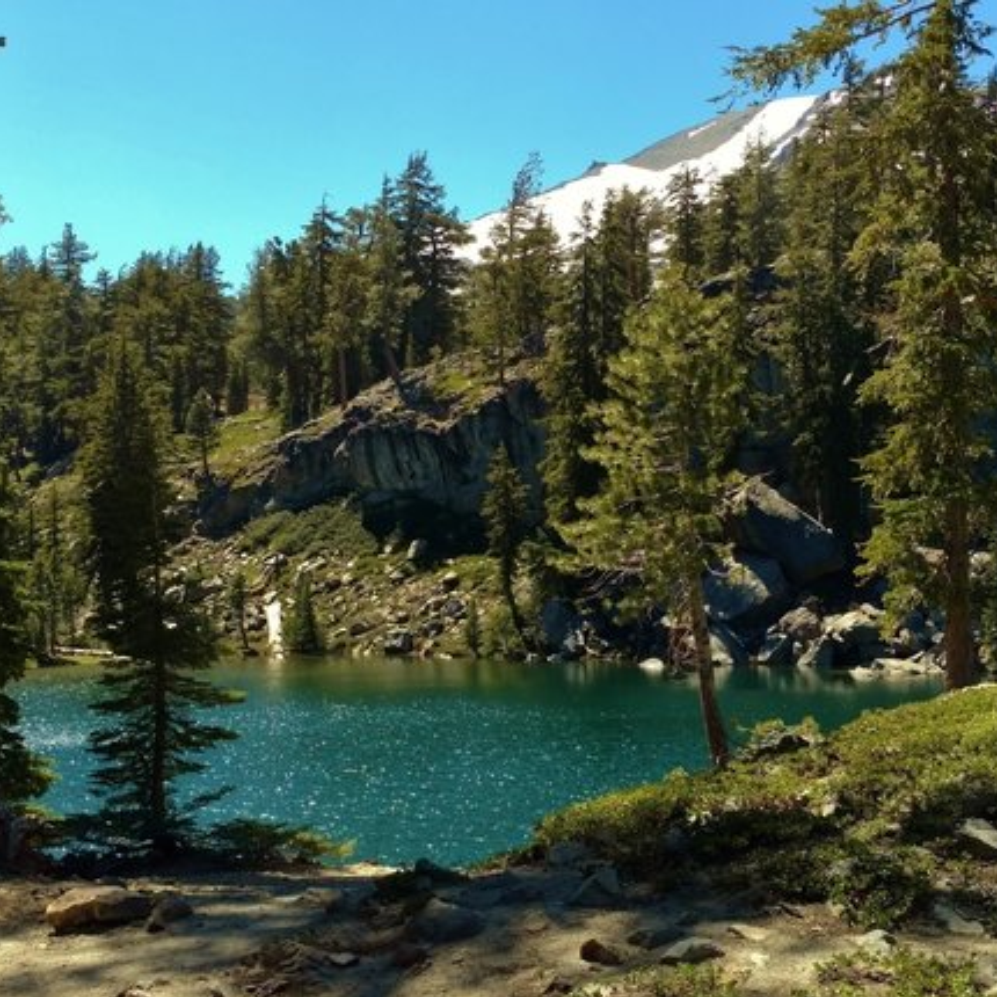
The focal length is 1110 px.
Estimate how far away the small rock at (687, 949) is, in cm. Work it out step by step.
Edge pixels: (660, 955), (724, 952)
True span ≈ 34.7 cm
Apparent span = √((724 - 660)² + (955 - 952)²) = 64 px
Depth = focal length · true span / apparent span = 1110 · 34.7 / 64 = 601.8 cm
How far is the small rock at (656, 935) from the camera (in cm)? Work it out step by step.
Edge pixels: (627, 942), (686, 930)
True span ≈ 35.2 cm
Apparent span = √((686 - 627)² + (942 - 930)²) = 60 px
Depth = focal length · true span / apparent span = 1110 · 35.2 / 60 = 651.2 cm
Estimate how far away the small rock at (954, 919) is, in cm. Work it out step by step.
Edge pixels: (932, 904), (982, 935)
True span ≈ 34.6 cm
Apparent span = √((982 - 932)² + (935 - 904)²) = 59 px
Depth = focal length · true span / apparent span = 1110 · 34.6 / 59 = 650.9 cm
